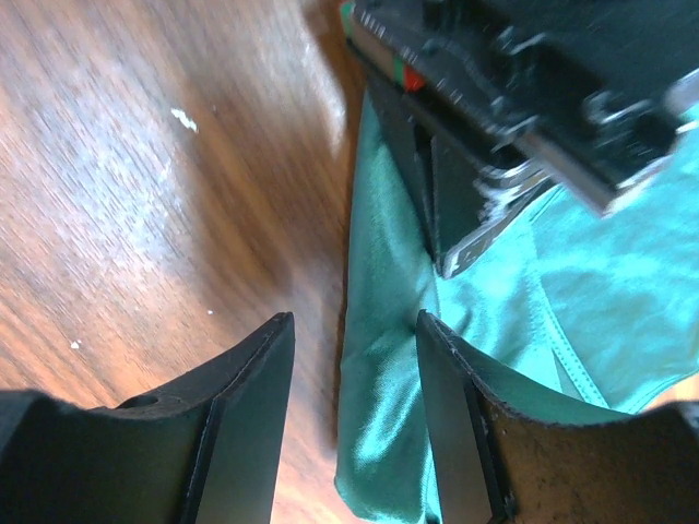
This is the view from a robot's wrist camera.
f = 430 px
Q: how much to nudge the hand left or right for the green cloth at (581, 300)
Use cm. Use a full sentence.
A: In the left-right direction, the green cloth at (581, 300) is displaced from the claw by 10.8 centimeters to the right.
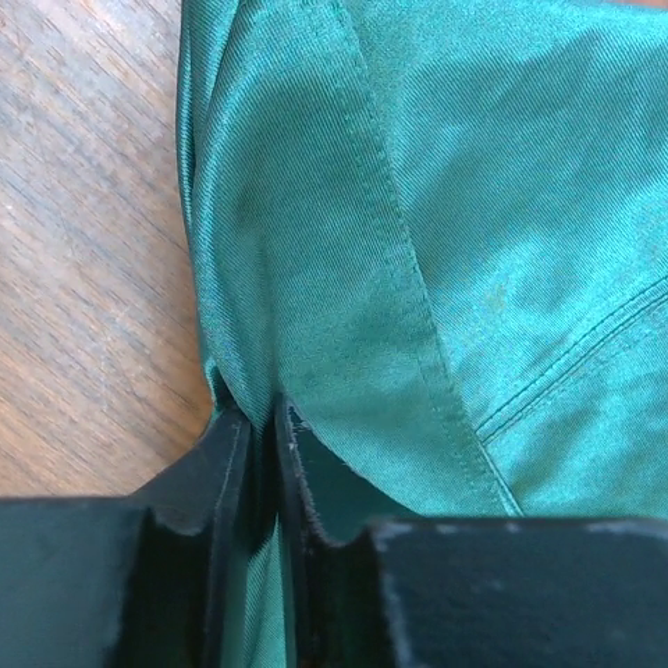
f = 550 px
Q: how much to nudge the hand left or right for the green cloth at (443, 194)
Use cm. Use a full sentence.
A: In the left-right direction, the green cloth at (443, 194) is displaced from the claw by 4.6 centimeters to the right.
